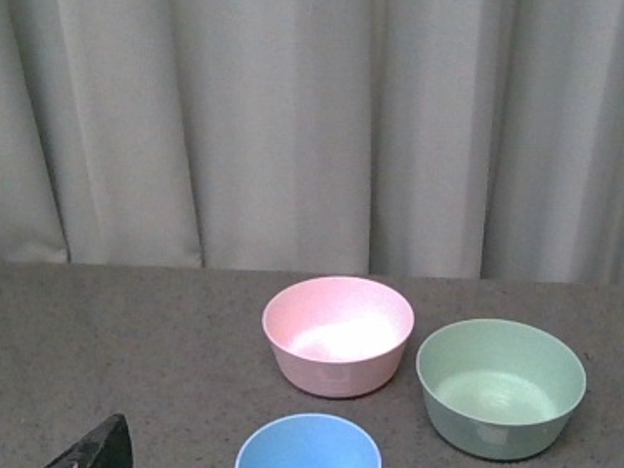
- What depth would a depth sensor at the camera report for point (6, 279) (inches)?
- 27.8 inches
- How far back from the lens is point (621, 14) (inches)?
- 22.3 inches
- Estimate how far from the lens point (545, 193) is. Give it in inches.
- 26.5 inches
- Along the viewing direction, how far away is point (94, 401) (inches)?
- 21.1 inches
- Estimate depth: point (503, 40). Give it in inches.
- 23.8 inches
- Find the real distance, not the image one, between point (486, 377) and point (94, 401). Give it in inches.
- 12.1 inches
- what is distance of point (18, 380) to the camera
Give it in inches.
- 22.1 inches
